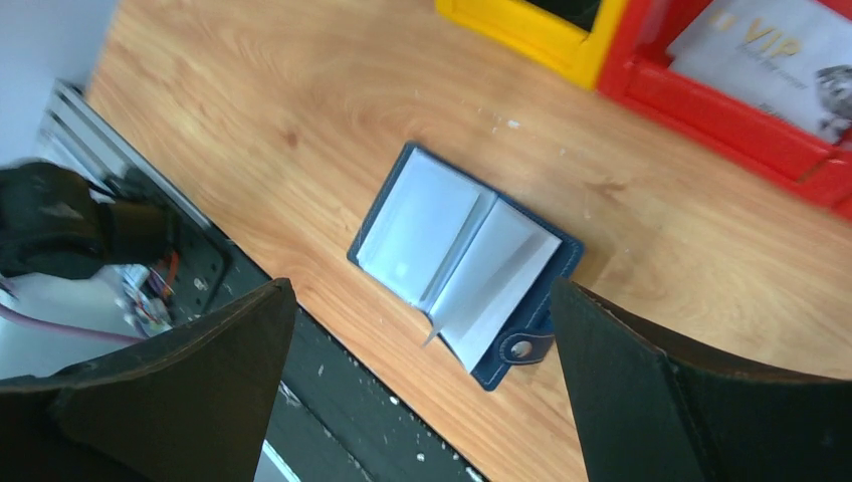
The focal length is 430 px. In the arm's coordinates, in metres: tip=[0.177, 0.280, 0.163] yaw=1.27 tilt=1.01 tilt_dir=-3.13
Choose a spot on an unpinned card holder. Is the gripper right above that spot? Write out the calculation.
Unpinned card holder: at (465, 255)
Where the gripper would land: (503, 279)
Gap right in the image ≈ -0.032 m
Gap up in the image ≈ 0.015 m
Image right, in the arm's axes = (cos(yaw), sin(yaw)) = (cos(1.27), sin(1.27)) = (0.296, 0.955)
Image up, in the arm's axes = (-sin(yaw), cos(yaw)) = (-0.955, 0.296)
Move = gap right × image right + gap up × image up = -0.032 × (0.296, 0.955) + 0.015 × (-0.955, 0.296) = (-0.024, -0.026) m
Target = tip + move = (0.177, 0.280) + (-0.024, -0.026) = (0.153, 0.254) m
Length of the move = √((-0.024)² + (-0.026)²) = 0.035 m
Lined up (within 0.02 m)? 0.035 ≥ 0.02, so no
